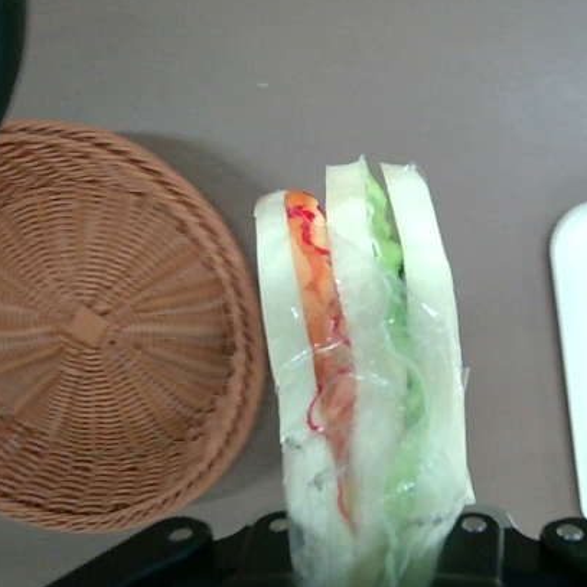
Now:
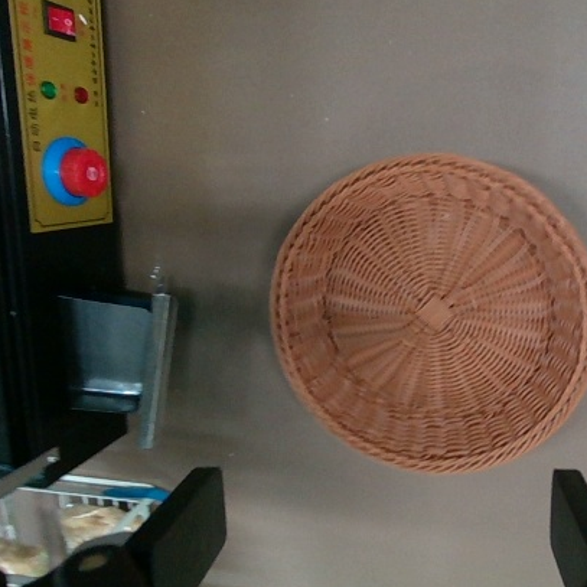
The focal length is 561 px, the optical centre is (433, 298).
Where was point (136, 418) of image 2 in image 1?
out of view
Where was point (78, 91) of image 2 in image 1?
out of view
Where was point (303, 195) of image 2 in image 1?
out of view
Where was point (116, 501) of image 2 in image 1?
out of view
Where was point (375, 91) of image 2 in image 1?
out of view
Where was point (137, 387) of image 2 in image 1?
out of view
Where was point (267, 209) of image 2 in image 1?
out of view
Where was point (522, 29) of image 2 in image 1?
out of view
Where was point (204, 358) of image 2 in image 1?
out of view
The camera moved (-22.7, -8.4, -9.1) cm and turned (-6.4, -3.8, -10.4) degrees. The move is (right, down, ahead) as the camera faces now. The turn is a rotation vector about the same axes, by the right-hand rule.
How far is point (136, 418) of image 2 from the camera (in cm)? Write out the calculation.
Same point in image 1: out of view, so can't triangulate
Depth ≈ 62.6 cm
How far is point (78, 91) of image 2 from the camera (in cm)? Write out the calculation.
Same point in image 1: out of view, so can't triangulate
Depth ≈ 47.5 cm
